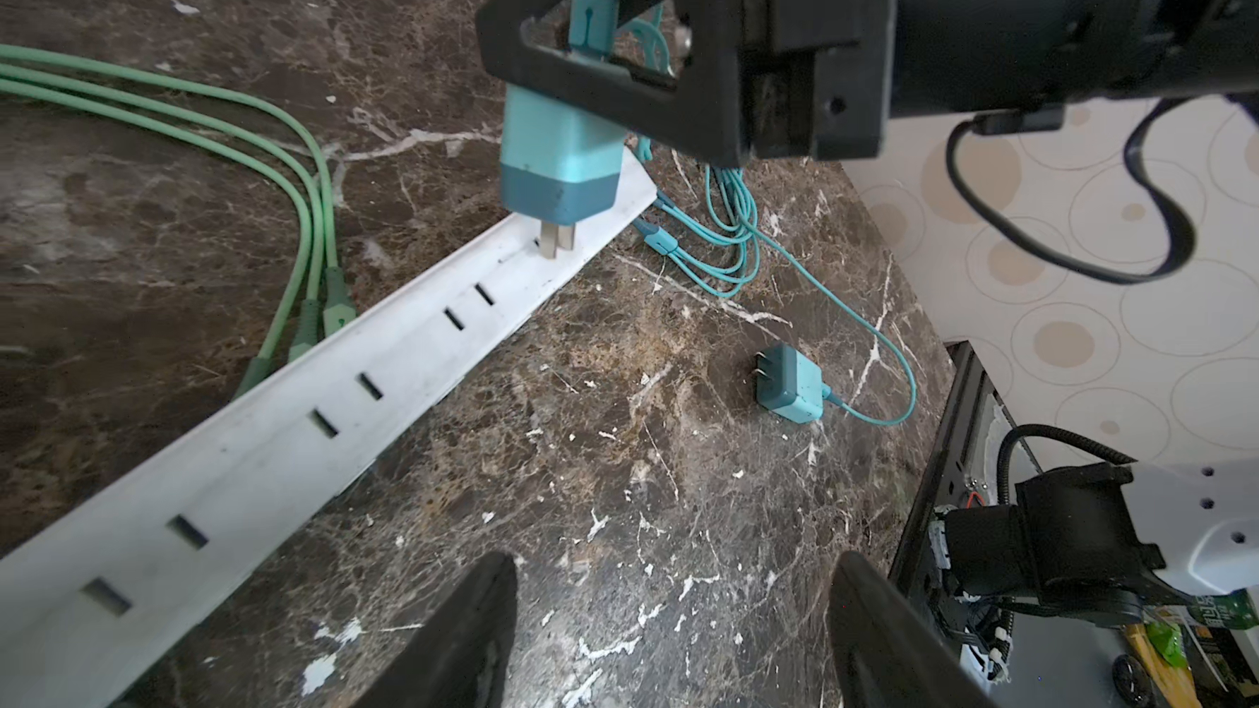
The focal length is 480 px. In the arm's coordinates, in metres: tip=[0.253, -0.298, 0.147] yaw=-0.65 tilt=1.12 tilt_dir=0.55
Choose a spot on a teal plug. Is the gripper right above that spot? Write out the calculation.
Teal plug: pixel (560, 156)
Going straight down, the gripper lands at: (465, 588)
Offset right in the picture: about -0.032 m, after correcting for the viewing angle (in raw pixels, the point is right of the landing spot)
Offset up in the picture: about 0.100 m
Picture right, in the arm's axes = (cos(yaw), sin(yaw)) = (cos(-0.65), sin(-0.65)) = (0.796, -0.605)
Picture up, in the arm's axes = (-sin(yaw), cos(yaw)) = (0.605, 0.796)
Move = offset right * picture right + offset up * picture up = -0.032 * (0.796, -0.605) + 0.100 * (0.605, 0.796) = (0.035, 0.099) m
New position = tip + move = (0.253, -0.298) + (0.035, 0.099) = (0.288, -0.199) m
Distance to move = sqrt(0.035^2 + 0.099^2) = 0.105 m
Lined up (within 0.02 m)? 0.105 >= 0.02, so no
